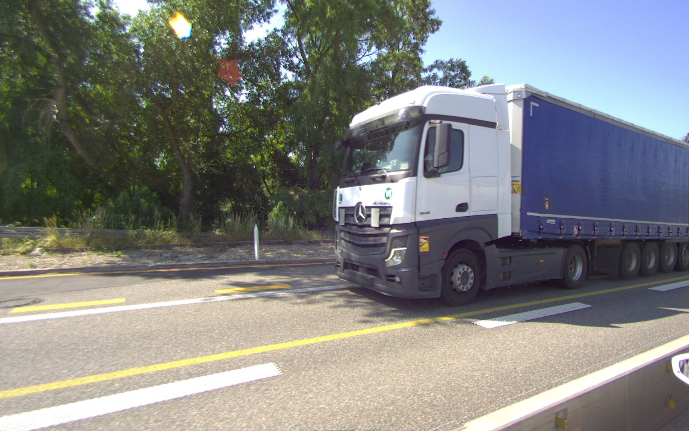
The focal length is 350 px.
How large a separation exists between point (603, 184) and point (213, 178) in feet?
67.5

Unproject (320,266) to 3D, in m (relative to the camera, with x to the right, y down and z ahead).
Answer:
(-0.75, 1.31, 9.92)

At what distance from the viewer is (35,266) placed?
8581 millimetres

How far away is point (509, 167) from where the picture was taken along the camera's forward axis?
22.0 feet

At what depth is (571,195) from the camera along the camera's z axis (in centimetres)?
783

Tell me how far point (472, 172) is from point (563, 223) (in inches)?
123

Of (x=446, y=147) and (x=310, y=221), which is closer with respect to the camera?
(x=446, y=147)

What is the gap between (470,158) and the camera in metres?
6.06

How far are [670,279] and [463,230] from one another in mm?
7350

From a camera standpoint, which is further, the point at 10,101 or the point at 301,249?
the point at 10,101

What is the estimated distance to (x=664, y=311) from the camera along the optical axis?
236 inches

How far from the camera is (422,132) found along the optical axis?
6.51m

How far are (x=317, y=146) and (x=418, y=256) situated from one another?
1548 cm

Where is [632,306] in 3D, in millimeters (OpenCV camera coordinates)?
(5072, 1519, 6291)

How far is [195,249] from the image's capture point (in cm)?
1250

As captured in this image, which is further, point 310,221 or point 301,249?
point 310,221

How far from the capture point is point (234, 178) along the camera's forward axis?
81.2ft

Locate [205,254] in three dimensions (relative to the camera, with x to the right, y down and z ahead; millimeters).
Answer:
(-4940, 1226, 12328)

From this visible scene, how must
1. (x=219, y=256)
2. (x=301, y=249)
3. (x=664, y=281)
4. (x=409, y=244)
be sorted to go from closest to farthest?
(x=409, y=244)
(x=664, y=281)
(x=219, y=256)
(x=301, y=249)

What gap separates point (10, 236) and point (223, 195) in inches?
674

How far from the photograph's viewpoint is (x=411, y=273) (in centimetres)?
669

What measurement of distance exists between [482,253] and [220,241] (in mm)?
10392

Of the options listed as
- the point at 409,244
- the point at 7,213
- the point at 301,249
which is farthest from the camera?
the point at 7,213
